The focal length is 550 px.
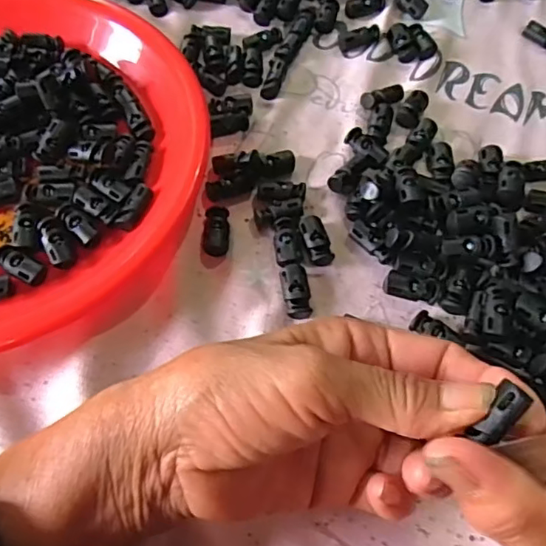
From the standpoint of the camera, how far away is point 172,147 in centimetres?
32.2

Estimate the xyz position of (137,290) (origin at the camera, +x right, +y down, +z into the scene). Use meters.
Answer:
(-0.071, 0.009, 0.285)

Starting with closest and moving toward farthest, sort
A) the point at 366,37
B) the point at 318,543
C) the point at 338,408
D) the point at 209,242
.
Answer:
the point at 338,408
the point at 318,543
the point at 209,242
the point at 366,37

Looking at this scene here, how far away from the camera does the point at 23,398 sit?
255mm

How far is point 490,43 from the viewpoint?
39.6cm

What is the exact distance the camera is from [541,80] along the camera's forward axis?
381 millimetres

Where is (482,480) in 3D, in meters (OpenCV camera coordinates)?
(0.063, 0.063, 0.175)

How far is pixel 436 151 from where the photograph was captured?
337 mm

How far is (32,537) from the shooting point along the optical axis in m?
0.185

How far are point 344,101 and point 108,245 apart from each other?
17.7 cm

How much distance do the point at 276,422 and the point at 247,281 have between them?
121mm

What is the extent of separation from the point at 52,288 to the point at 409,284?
18.6 centimetres

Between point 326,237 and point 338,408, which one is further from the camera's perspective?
point 326,237

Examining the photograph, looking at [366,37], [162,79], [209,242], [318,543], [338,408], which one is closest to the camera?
[338,408]

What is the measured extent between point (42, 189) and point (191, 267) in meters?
0.094

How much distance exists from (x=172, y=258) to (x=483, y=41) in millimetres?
272

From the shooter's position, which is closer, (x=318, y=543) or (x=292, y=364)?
(x=292, y=364)

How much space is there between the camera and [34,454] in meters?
0.198

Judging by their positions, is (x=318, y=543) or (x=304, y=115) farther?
(x=304, y=115)

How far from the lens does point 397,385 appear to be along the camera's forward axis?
19.1 cm

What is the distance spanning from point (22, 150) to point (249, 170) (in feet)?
0.428

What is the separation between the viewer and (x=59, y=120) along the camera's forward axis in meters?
0.310

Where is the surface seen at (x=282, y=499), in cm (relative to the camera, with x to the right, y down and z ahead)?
(0.3, 8.8, 21.7)
